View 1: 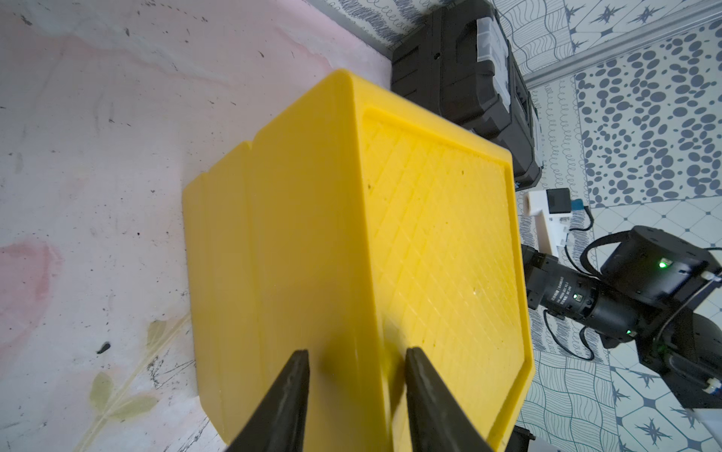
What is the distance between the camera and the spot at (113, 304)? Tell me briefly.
I'd say 19.4 centimeters.
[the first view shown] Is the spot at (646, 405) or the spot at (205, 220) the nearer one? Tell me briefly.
The spot at (205, 220), it seems.
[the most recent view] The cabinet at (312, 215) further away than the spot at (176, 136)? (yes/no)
no
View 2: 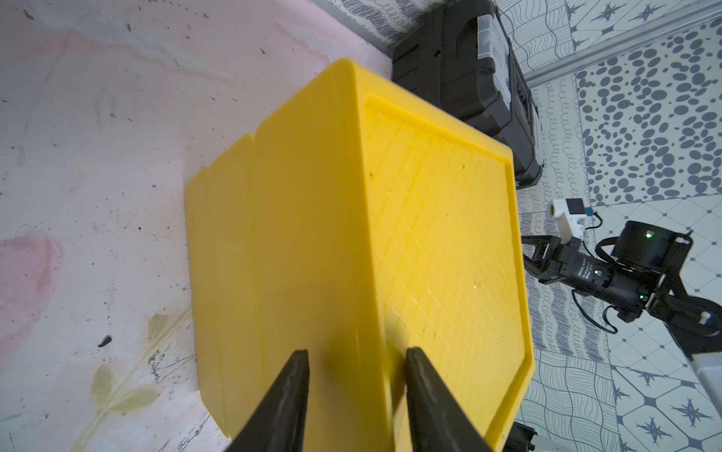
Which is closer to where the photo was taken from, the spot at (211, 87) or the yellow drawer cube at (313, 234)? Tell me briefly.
The yellow drawer cube at (313, 234) is closer to the camera.
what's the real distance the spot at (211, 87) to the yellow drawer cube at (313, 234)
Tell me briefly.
Estimated: 24.7 centimeters.
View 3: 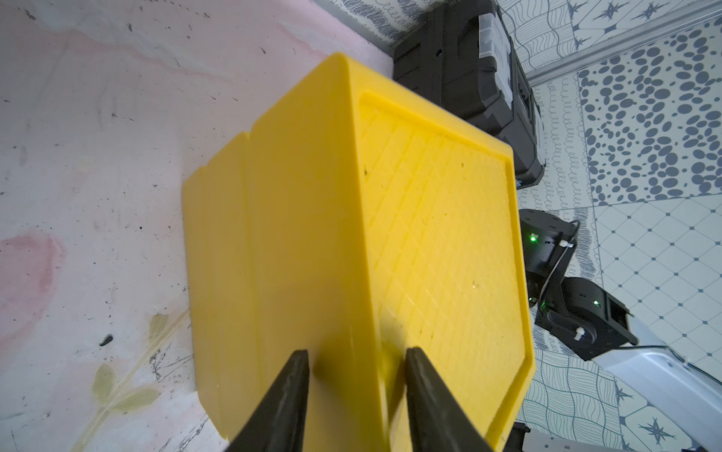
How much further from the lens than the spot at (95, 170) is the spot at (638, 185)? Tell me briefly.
Something like 42.5 centimeters.
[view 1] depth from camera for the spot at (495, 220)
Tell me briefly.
18.5 centimeters from the camera.
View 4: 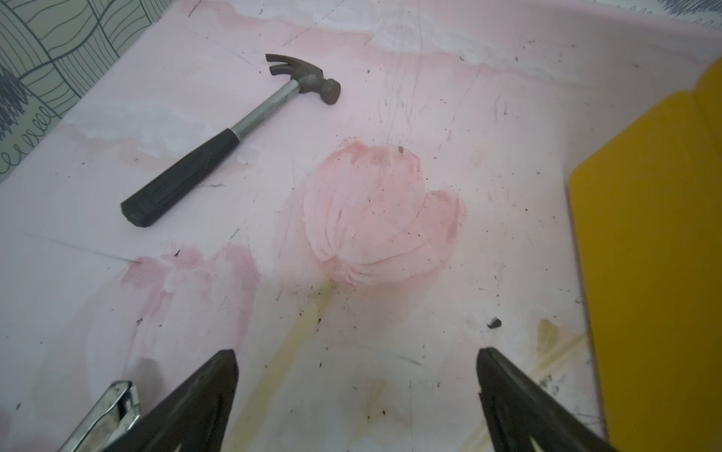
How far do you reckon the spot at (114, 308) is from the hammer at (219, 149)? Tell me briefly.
10.8 centimeters or so.
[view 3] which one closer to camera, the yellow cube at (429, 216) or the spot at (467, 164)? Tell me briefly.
Going with the yellow cube at (429, 216).
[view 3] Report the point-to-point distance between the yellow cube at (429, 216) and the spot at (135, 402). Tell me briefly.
Roughly 26.1 centimeters in a straight line.
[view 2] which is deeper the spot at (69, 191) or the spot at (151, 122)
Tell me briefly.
The spot at (151, 122) sits farther back.
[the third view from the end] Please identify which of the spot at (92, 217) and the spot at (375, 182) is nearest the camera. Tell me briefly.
The closer one is the spot at (375, 182).
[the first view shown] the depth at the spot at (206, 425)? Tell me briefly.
Around 22.9 centimeters.
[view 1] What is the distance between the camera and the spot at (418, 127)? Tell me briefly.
Roughly 10.5 centimeters from the viewpoint.
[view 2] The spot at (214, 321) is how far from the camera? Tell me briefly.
About 18.6 centimeters.
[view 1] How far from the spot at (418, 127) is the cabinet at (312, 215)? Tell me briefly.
It comes to 5.6 centimeters.
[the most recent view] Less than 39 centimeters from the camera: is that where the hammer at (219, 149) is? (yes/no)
yes
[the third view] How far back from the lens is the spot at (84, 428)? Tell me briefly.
Maybe 17.9 centimeters.
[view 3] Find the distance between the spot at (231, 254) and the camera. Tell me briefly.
Maybe 14.9 centimeters.
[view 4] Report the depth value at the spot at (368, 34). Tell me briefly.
Maybe 25.2 centimeters.
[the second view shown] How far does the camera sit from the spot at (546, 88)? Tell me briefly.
74.5 centimeters.
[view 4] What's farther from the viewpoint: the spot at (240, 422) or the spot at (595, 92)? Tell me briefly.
The spot at (595, 92) is further away.
